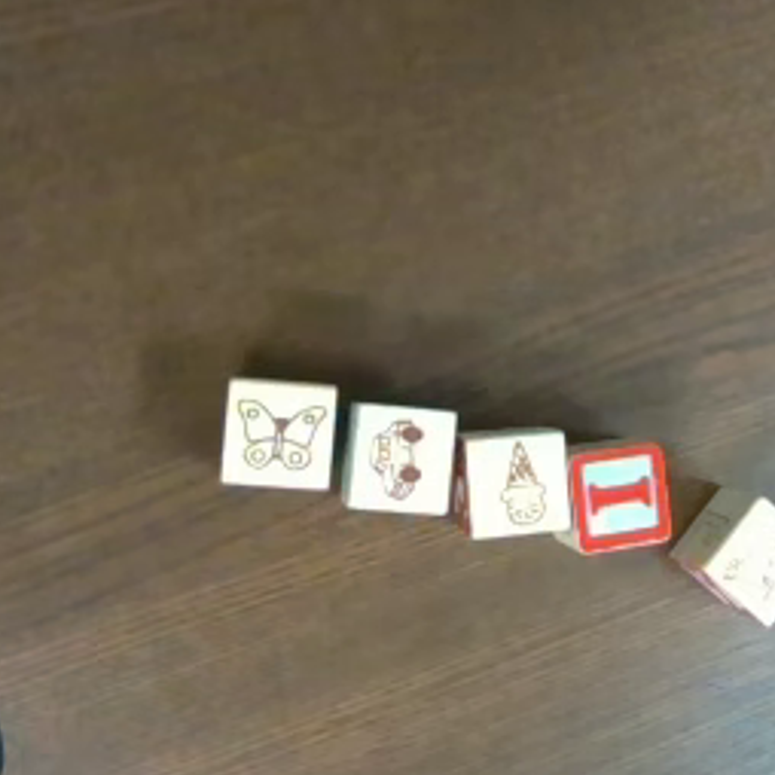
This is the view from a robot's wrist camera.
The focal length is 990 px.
- the red-framed block at column 623, row 501 how wide
I need it in cm. No need to be exact.
= 3
- What's the distance from my viewpoint to the turned end block at column 752, row 559? I need it in cm. No need to be exact.
= 31
- Give an estimate of the distance between the turned end block at column 752, row 559 and the red-framed block at column 623, row 501. I need it in cm. No need to be exact.
= 5
